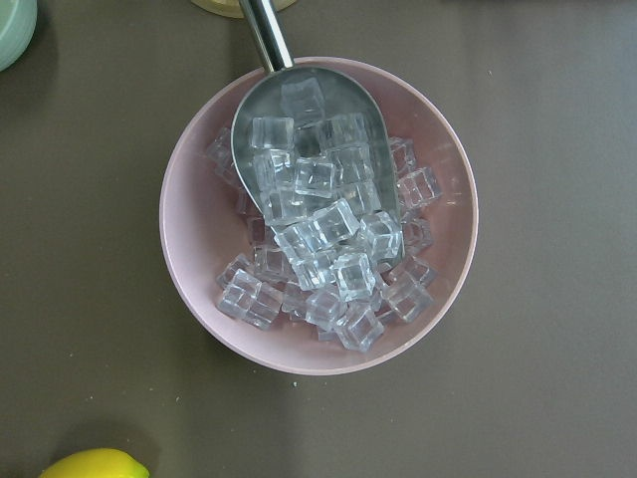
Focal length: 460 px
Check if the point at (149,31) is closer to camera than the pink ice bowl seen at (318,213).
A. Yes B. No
B.
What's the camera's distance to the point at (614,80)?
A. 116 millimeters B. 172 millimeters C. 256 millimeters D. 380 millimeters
D.
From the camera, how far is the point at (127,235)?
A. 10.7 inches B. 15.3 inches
B.
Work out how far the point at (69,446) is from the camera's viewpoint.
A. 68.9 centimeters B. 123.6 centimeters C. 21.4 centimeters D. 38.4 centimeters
D.
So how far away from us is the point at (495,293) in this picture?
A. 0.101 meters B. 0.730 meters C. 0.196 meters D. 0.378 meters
D.
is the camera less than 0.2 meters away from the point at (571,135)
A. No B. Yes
A.
